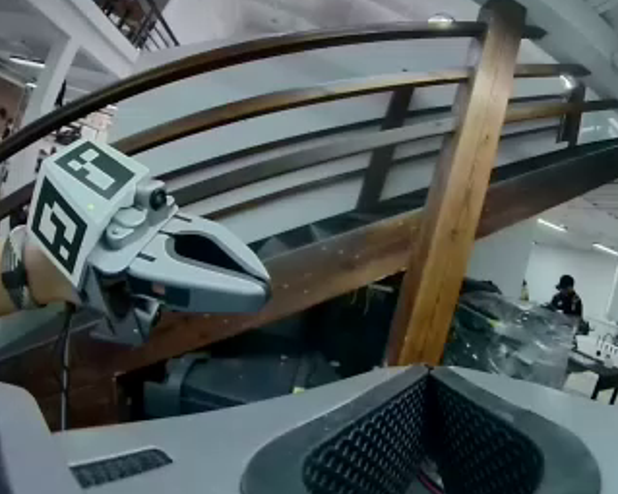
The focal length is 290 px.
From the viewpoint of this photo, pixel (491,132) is 81.4cm away.
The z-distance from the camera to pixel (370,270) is 103.0cm.
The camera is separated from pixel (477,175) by 83.5cm.
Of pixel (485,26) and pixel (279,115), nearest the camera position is pixel (485,26).
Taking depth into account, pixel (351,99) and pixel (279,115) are 57.6cm apart.
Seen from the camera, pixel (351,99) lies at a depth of 220.0cm.
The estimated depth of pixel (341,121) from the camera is 223.1cm.
